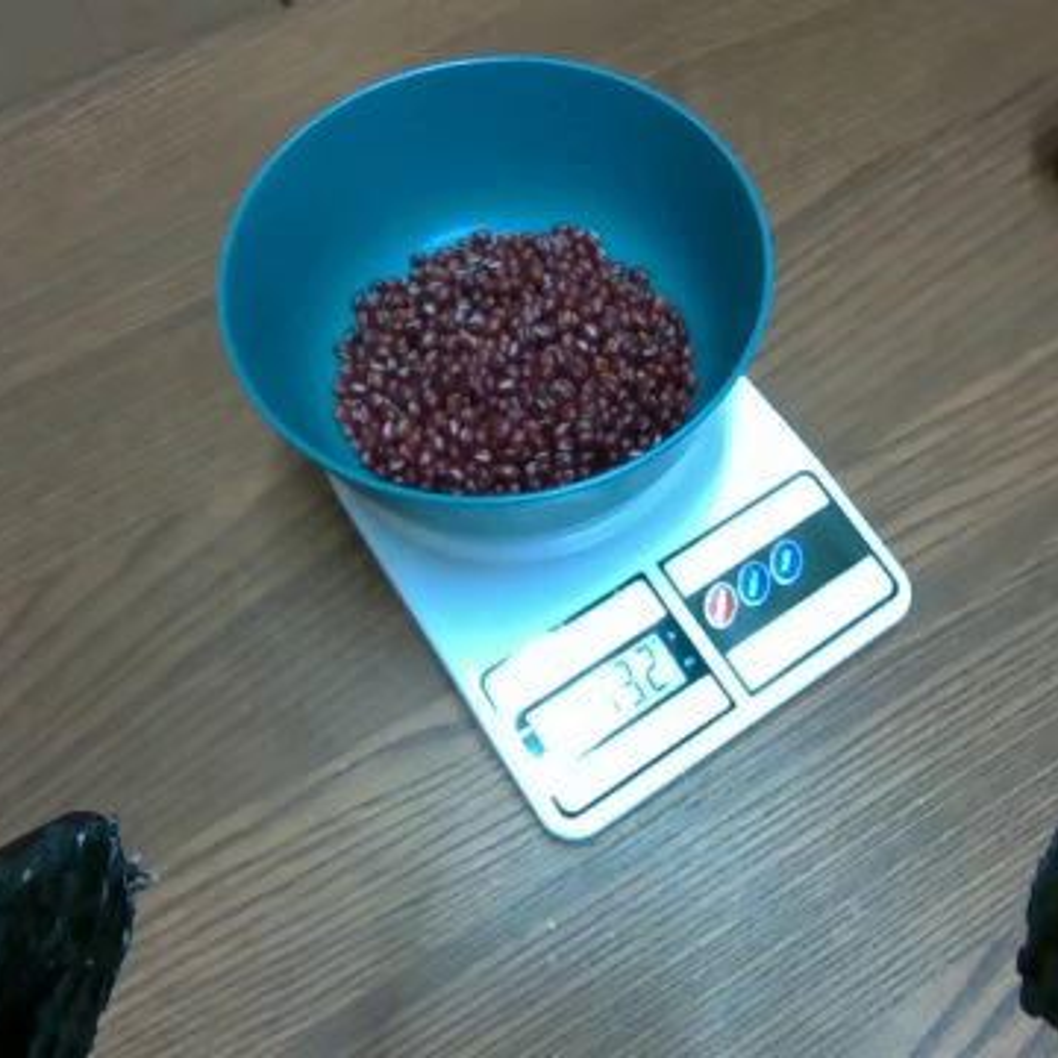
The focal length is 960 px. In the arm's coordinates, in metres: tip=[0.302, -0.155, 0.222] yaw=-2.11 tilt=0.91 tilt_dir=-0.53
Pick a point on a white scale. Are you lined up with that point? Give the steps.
White scale: at (633, 630)
Spot straight below the gripper: (593, 956)
Error right in the picture ~ 0.012 m
Error up in the picture ~ 0.102 m
Picture right, in the arm's axes = (cos(yaw), sin(yaw)) = (cos(-2.11), sin(-2.11)) = (-0.513, -0.858)
Picture up, in the arm's axes = (-sin(yaw), cos(yaw)) = (0.858, -0.513)
Move = error right * picture right + error up * picture up = 0.012 * (-0.513, -0.858) + 0.102 * (0.858, -0.513) = (0.081, -0.063) m
New position = tip + move = (0.302, -0.155) + (0.081, -0.063) = (0.383, -0.218) m
Length of the move = sqrt(0.081**2 + (-0.063)**2) = 0.103 m
Lined up (within 0.02 m)? 0.103 >= 0.02, so no
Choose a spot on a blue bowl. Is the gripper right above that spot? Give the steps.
Blue bowl: at (504, 142)
Spot straight below the gripper: (593, 956)
Error right in the picture ~ -0.034 m
Error up in the picture ~ 0.267 m
Picture right, in the arm's axes = (cos(yaw), sin(yaw)) = (cos(-2.11), sin(-2.11)) = (-0.513, -0.858)
Picture up, in the arm's axes = (-sin(yaw), cos(yaw)) = (0.858, -0.513)
Move = error right * picture right + error up * picture up = -0.034 * (-0.513, -0.858) + 0.267 * (0.858, -0.513) = (0.247, -0.108) m
New position = tip + move = (0.302, -0.155) + (0.247, -0.108) = (0.549, -0.263) m
Length of the move = sqrt(0.247**2 + (-0.108)**2) = 0.270 m
Lined up (within 0.02 m)? 0.270 >= 0.02, so no
